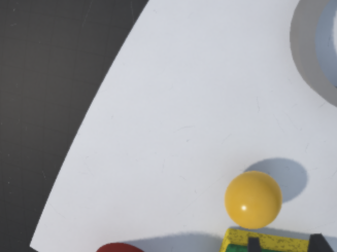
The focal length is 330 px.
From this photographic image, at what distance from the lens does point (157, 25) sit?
0.707 feet

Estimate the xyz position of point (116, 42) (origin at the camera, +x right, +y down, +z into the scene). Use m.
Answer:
(-0.038, -0.058, 0.224)

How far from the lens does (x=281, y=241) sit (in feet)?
0.830

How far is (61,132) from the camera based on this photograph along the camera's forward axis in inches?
9.97

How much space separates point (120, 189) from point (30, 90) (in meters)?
0.108

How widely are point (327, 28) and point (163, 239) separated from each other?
0.216m

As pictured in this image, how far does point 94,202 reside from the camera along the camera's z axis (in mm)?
272

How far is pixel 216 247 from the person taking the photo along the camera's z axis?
273 mm

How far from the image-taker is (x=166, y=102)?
0.233 meters

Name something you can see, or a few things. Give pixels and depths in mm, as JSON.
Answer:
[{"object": "ball", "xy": [253, 199], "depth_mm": 208}]

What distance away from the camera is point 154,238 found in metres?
0.277

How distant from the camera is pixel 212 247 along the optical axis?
10.77 inches

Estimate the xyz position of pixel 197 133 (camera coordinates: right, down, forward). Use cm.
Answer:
(2.1, 0.5, 23.8)
